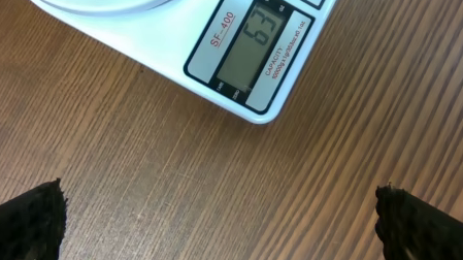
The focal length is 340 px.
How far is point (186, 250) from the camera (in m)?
0.207
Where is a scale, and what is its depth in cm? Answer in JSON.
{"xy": [218, 18], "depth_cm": 19.7}
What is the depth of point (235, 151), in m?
0.213
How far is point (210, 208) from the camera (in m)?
0.210
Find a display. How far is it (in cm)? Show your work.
Location: (256, 37)
Opposite edges: (232, 85), (272, 10)
Size in pixels = √((272 − 232)² + (85 − 10)²) = 85 px
Actual size ≈ 5.1 cm
Distance from the camera = focal length × actual size / size in pixels = 340 × 5.1 / 85 = 20.4 cm
